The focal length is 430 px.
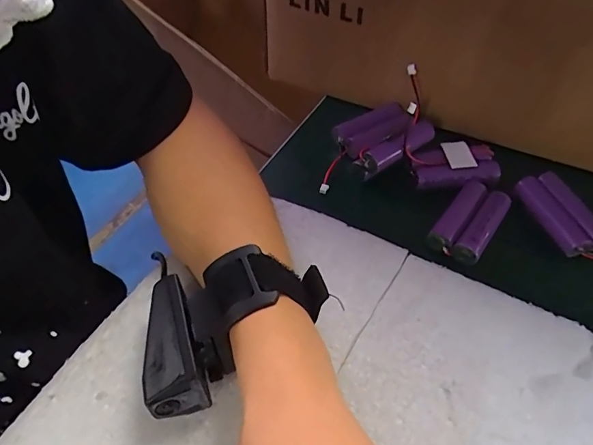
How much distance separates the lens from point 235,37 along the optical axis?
0.834m

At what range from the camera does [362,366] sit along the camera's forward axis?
24.2 cm

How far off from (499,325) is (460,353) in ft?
0.112

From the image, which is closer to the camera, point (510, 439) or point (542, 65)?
point (510, 439)

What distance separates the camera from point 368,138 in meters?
0.340

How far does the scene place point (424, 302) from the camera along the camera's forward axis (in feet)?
0.884

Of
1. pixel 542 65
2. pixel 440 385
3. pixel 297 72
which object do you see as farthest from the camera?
pixel 297 72

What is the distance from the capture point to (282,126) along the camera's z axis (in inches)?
25.87

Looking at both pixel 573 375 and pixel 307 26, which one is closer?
pixel 573 375

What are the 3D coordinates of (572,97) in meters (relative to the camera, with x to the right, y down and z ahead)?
(0.195, -0.088, 0.304)

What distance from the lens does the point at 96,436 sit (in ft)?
0.712

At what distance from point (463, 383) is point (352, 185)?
0.647ft

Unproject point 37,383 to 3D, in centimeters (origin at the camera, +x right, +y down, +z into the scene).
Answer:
(-15.1, 9.4, 25.2)

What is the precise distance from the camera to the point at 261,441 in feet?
0.506

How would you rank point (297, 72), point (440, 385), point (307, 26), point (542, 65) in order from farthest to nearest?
1. point (297, 72)
2. point (307, 26)
3. point (542, 65)
4. point (440, 385)

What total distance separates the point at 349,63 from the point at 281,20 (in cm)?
7.5

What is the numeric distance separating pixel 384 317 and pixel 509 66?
7.30 inches

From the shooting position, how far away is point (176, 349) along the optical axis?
20.8cm

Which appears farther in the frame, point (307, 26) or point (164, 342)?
point (307, 26)

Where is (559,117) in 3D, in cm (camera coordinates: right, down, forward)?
(21.3, -8.6, 34.9)

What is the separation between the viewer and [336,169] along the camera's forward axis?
1.297ft

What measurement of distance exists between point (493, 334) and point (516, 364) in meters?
0.020

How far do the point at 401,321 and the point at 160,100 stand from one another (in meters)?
0.208
